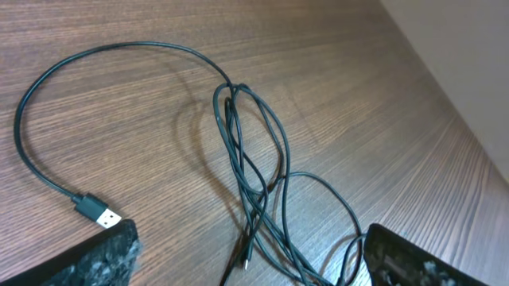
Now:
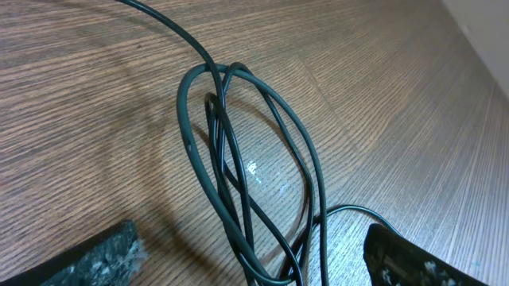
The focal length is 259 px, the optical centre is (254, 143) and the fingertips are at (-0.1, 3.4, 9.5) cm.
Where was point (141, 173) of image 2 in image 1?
[190, 134]
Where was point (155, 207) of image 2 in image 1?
[196, 151]
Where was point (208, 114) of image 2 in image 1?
[226, 109]
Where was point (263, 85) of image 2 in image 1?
[258, 98]
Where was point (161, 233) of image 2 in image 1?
[198, 163]
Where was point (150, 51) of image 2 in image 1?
[198, 75]
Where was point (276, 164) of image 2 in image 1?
[262, 142]
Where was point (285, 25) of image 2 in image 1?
[276, 63]
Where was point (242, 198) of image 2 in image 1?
[240, 153]
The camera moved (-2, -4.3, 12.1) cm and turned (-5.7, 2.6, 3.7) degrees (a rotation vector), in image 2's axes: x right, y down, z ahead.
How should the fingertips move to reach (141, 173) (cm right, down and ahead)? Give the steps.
In image 1: (190, 134)
Lens distortion: small
With the camera's turn undone = (190, 134) rotated by (5.7, -2.6, -3.7) degrees = (176, 112)
Parallax in y = 112 − 173 = -61 px
Pixels from centre = 112 − 143 = -31 px
Depth = (focal length × move down − pixels from centre × move ahead) ÷ parallax = (259 × (-4.3) − (-31) × 12.1) ÷ (-61) = (-1113.7 − (-375.1)) ÷ (-61) = -738.6 ÷ (-61) = 12.1 cm
Right of the camera = (x − centre x) × depth ÷ focal length = (141 − 254) × 12.1 ÷ 259 = -5.3 cm
Down from the camera = (y − centre y) × depth ÷ focal length = (173 − 143) × 12.1 ÷ 259 = 1.4 cm
Offset = (right, down, depth) − fingertips = (-5.3, 1.4, 12.1) − (-0.1, 3.4, 9.5) = (-5.2, -2.0, 2.6) cm
Is that point where the fingertips would close? no
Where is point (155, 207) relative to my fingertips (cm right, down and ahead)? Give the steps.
In image 1: (196, 151)
Lens distortion: small
With the camera's turn undone = (196, 151) rotated by (5.7, -2.6, -3.7) degrees = (183, 129)
Parallax in y = 129 − 207 = -78 px
Pixels from centre = 129 − 143 = -14 px
Depth = (focal length × move down − pixels from centre × move ahead) ÷ parallax = (259 × (-4.3) − (-14) × 12.1) ÷ (-78) = (-1113.7 − (-169.4)) ÷ (-78) = -944.3 ÷ (-78) = 12.1 cm
Right of the camera = (x − centre x) × depth ÷ focal length = (155 − 254) × 12.1 ÷ 259 = -4.6 cm
Down from the camera = (y − centre y) × depth ÷ focal length = (207 − 143) × 12.1 ÷ 259 = 3.0 cm
Offset = (right, down, depth) − fingertips = (-4.6, 3.0, 12.1) − (-0.1, 3.4, 9.5) = (-4.5, -0.4, 2.6) cm
Is that point where the fingertips would close? no
